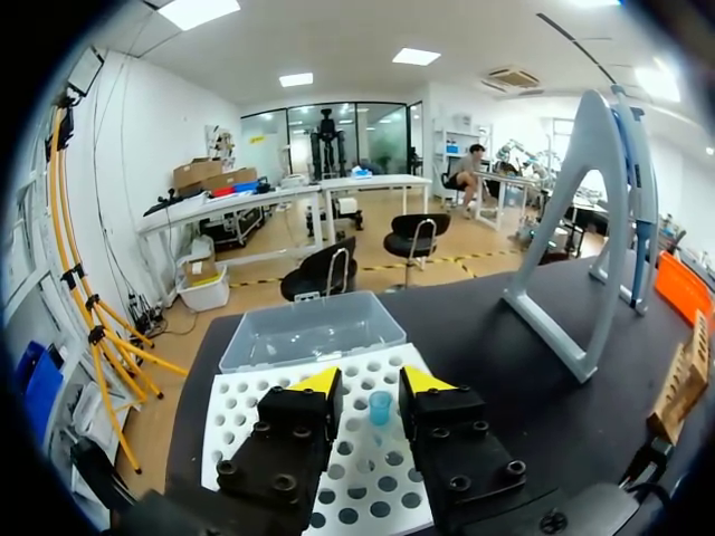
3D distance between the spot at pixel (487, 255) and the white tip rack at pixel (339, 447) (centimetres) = 243.7
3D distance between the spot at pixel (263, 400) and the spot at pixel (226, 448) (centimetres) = 4.9
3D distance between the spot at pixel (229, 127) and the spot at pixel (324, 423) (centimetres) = 535.4
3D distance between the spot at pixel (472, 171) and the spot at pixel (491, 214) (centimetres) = 79.9
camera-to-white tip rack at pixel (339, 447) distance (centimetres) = 8.9
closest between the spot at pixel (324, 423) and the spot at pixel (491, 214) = spot at pixel (324, 423)
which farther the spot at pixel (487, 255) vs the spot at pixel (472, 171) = spot at pixel (472, 171)
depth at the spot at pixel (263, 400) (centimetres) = 7.1
